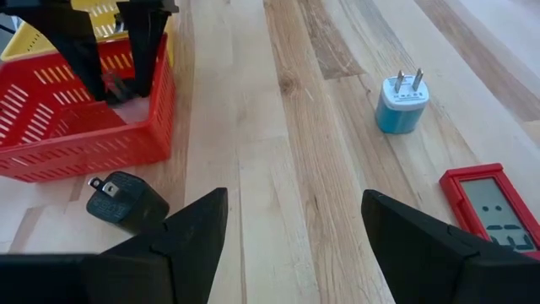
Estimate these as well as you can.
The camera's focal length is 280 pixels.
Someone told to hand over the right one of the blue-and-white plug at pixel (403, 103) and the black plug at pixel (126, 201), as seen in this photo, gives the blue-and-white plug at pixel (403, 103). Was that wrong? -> no
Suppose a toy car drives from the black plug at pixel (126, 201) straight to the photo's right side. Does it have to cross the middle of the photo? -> yes
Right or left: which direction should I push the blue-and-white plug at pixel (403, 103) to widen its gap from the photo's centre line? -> right
